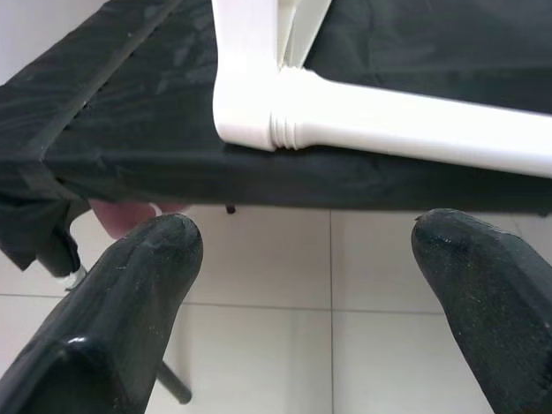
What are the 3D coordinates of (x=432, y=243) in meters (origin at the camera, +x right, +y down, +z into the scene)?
(0.040, 0.009, 0.092)

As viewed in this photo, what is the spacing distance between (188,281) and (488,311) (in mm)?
69

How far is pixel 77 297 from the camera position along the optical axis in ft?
0.199

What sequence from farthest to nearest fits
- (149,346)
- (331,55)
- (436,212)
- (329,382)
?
(329,382)
(331,55)
(436,212)
(149,346)

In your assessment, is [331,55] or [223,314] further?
[223,314]

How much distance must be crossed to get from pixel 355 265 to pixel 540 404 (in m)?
0.838

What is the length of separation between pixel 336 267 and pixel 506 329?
2.725 feet

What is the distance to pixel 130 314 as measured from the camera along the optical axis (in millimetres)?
61

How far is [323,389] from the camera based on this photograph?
744mm

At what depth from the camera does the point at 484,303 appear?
2.83 inches

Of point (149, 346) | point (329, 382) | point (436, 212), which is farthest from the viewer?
point (329, 382)

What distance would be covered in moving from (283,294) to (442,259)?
2.594 ft

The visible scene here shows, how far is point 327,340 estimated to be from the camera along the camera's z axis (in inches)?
31.32

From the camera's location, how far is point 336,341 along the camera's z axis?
793 mm

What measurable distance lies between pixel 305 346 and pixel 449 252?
76.7 cm

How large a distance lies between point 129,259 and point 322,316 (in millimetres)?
802

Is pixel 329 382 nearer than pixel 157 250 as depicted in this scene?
No

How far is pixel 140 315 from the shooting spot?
6.4 cm

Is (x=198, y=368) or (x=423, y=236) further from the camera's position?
(x=198, y=368)

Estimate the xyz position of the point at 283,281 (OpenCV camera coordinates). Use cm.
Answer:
(1.9, 18.0, 87.1)

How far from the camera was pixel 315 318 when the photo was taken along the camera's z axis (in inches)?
32.34

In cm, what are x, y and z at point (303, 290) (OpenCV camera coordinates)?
(6.5, 19.9, 85.5)

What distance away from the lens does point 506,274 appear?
0.216 feet
